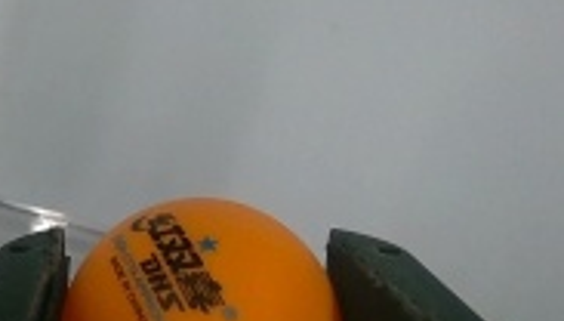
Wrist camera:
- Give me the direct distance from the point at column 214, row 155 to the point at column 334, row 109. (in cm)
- 4.8 cm
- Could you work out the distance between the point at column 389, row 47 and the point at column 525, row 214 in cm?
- 7.7 cm
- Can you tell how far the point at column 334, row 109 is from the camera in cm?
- 26.5 cm
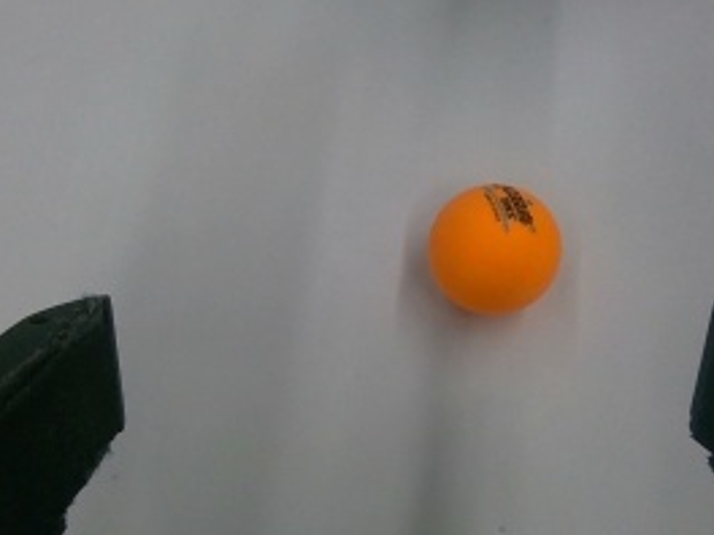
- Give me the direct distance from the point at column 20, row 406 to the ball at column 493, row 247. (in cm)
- 12.9 cm
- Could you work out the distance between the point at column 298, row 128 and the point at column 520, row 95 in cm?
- 8.6 cm
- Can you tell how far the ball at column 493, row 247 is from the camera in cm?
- 16.5 cm
